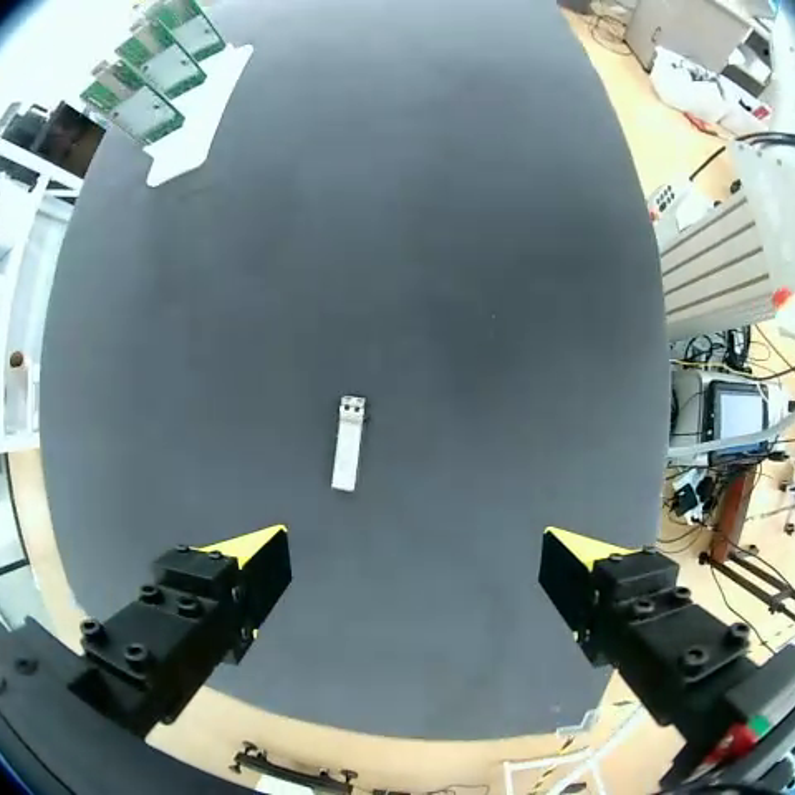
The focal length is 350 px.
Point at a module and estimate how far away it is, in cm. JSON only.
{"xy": [350, 441], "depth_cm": 20.5}
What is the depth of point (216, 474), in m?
0.222
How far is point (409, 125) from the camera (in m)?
0.208
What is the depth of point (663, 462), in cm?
19.2
